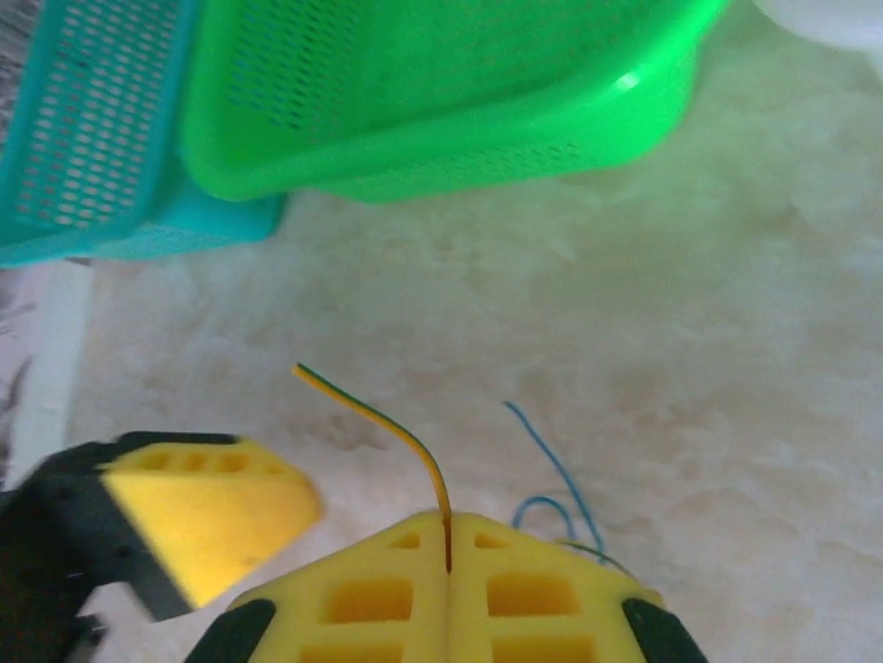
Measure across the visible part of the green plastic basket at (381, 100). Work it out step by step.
True span ≈ 23.9 cm
Opposite edges: (186, 100), (687, 100)
Span in the image = 687 − 186 = 501 px
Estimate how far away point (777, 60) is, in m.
0.215
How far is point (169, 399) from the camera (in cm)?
41.0
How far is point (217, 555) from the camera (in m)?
0.171
